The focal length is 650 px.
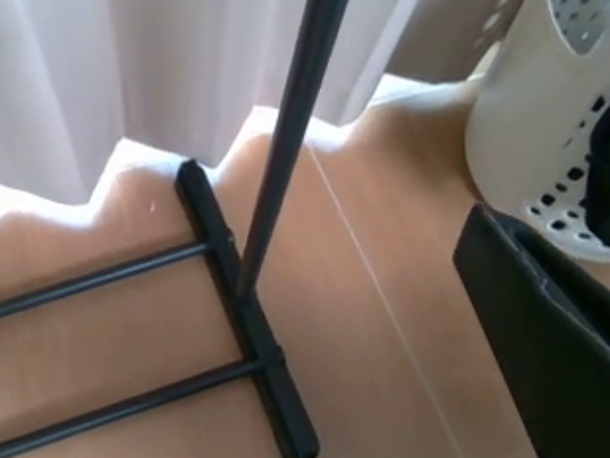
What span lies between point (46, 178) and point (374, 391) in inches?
18.55

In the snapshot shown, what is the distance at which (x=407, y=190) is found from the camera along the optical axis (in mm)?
947

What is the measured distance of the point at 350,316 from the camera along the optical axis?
84.0cm

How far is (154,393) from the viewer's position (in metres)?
0.731

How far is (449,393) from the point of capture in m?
0.819

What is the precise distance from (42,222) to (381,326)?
1.511ft

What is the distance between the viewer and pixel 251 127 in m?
0.935

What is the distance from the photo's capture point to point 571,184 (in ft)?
2.577

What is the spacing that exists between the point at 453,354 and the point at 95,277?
0.454m

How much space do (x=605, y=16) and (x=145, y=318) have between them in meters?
0.569

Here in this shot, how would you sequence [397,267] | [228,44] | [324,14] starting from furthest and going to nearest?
[397,267], [228,44], [324,14]

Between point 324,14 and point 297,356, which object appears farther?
point 297,356

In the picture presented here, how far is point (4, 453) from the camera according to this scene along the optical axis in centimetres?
66.4

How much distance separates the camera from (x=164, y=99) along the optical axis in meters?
0.761

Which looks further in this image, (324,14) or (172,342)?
(172,342)

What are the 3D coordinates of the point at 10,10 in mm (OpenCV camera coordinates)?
(-237, -179, 497)

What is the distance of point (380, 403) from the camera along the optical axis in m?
0.794

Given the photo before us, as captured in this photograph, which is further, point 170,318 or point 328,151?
point 328,151

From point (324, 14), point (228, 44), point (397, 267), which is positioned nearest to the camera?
point (324, 14)

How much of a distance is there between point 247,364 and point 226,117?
0.299m

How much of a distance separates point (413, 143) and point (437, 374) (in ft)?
1.120

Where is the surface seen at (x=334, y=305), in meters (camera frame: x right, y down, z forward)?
(0.034, 0.097, 0.843)

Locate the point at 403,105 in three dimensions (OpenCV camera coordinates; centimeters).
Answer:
(13.9, -18.2, 101.3)
